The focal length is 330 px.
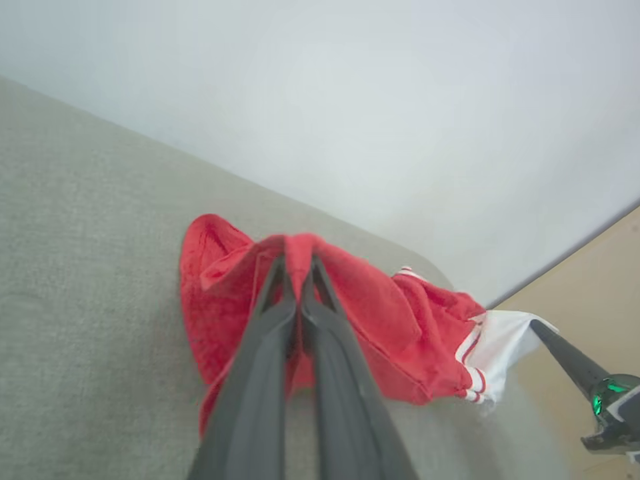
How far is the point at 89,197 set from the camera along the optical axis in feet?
0.77

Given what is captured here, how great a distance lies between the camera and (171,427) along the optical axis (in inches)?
6.57

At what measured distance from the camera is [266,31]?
48.2cm

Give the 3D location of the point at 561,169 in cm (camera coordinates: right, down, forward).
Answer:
(66.2, -19.5, 94.8)

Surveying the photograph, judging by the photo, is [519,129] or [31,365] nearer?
[31,365]

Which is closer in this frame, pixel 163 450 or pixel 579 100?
pixel 163 450

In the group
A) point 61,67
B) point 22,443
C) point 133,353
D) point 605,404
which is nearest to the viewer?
point 22,443

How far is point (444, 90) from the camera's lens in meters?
0.66

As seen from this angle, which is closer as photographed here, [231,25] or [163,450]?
[163,450]

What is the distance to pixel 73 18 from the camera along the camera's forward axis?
1.259 ft

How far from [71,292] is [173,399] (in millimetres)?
89

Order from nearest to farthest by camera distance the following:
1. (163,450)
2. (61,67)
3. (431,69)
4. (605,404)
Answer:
(163,450), (605,404), (61,67), (431,69)

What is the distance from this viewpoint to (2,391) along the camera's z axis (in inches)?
4.94

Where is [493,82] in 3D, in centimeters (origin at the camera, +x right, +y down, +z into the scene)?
(34.6, -31.7, 69.0)

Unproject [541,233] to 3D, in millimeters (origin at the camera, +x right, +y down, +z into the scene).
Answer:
(730, -20, 1137)

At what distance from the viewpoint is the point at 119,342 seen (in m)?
0.18

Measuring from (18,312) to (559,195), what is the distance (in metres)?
1.25

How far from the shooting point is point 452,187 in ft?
2.76

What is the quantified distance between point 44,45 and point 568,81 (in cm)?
98.3

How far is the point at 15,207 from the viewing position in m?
0.19

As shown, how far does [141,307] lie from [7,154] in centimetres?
15.8

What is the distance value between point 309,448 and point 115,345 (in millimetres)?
153

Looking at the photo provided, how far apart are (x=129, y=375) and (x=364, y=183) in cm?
63.9
